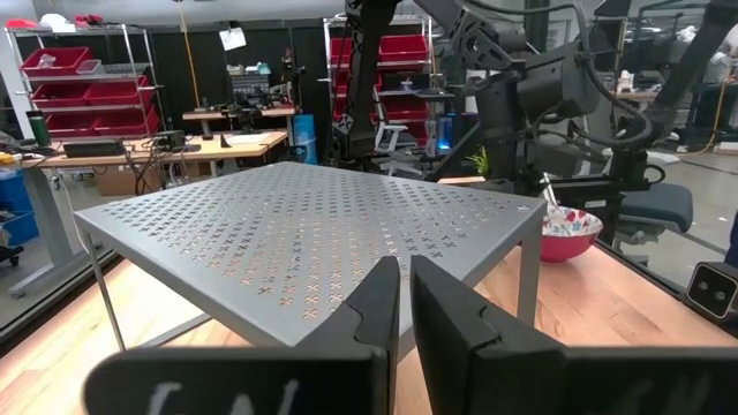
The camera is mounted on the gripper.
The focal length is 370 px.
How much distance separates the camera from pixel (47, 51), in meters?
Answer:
3.773
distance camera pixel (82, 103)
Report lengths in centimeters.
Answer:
364.0
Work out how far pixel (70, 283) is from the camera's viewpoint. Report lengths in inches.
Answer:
19.7
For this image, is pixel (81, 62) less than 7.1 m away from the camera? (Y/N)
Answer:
Y
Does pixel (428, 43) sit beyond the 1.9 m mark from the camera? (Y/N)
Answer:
Y
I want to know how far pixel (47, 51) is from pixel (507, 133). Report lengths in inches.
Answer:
198.7
